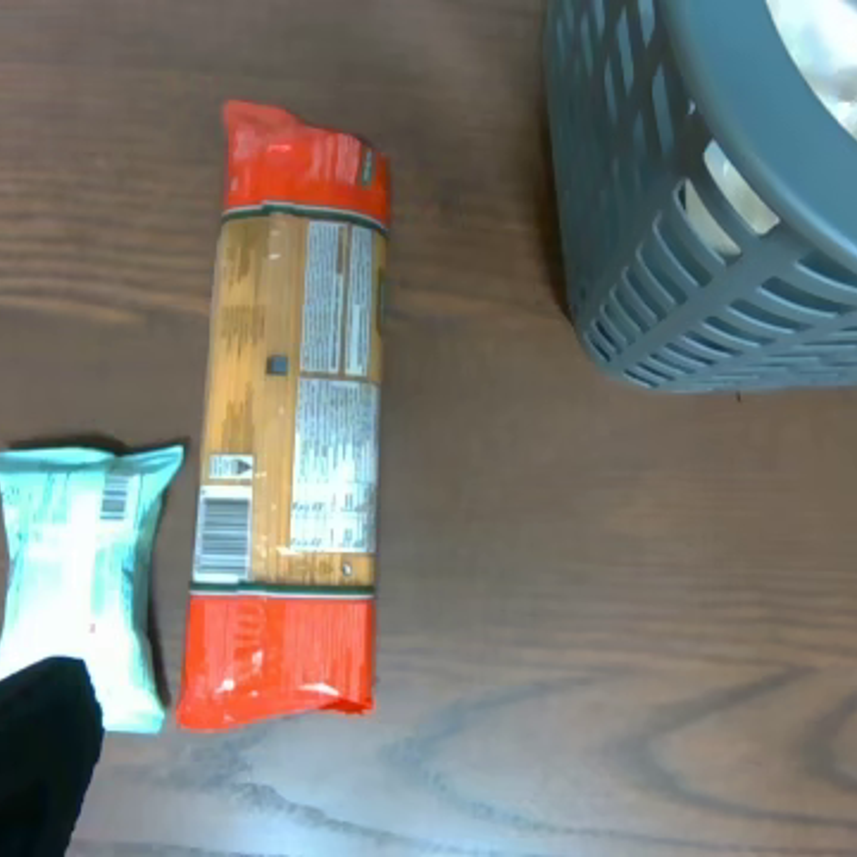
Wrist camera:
If the orange-ended packet located at x=284, y=567 were packed so it is in the same image column as the teal packet located at x=79, y=491, would that mean pushing it left?
[a] no
[b] yes
=> [b] yes
In this photo, which edge of the teal packet located at x=79, y=491 faces toward the orange-ended packet located at x=284, y=567: left or right?
[a] left
[b] right
=> [b] right
